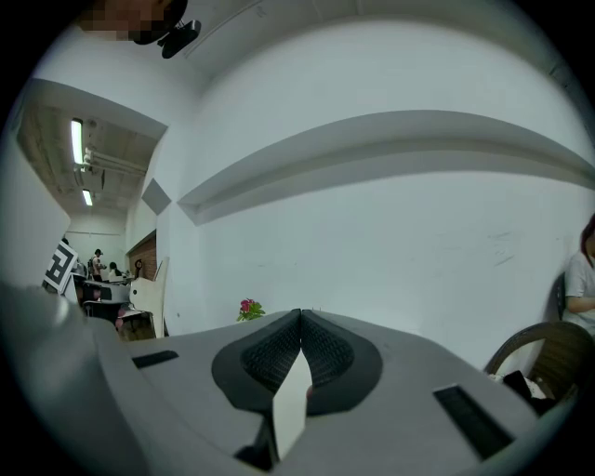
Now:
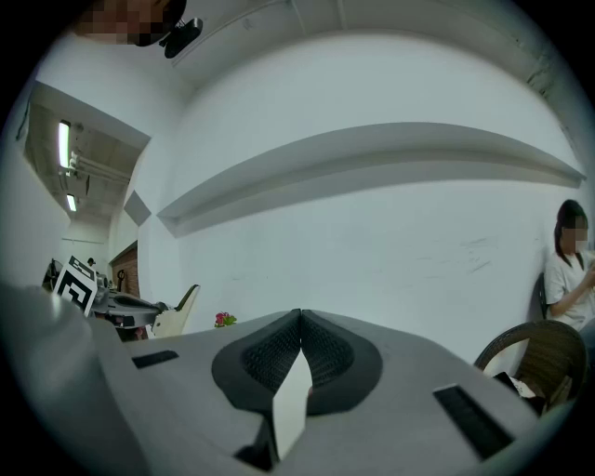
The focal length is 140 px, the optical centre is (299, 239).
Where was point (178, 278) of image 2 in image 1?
[198, 266]
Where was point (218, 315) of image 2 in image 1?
[243, 302]
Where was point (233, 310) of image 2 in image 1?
[258, 298]
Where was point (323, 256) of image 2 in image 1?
[354, 241]
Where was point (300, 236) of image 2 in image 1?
[330, 221]
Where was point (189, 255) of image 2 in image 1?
[209, 242]
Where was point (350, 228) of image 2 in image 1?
[381, 213]
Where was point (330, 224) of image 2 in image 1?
[361, 209]
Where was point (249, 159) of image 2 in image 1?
[278, 141]
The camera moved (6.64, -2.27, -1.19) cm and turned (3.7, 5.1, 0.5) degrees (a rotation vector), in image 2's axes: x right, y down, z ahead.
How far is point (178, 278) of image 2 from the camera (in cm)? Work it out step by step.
Match in image 1: (198, 266)
Lens distortion: too large to triangulate
Depth ≈ 77.9 cm
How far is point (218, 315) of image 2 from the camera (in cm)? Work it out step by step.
Match in image 1: (243, 302)
Lens distortion: too large to triangulate
Depth ≈ 51.3 cm
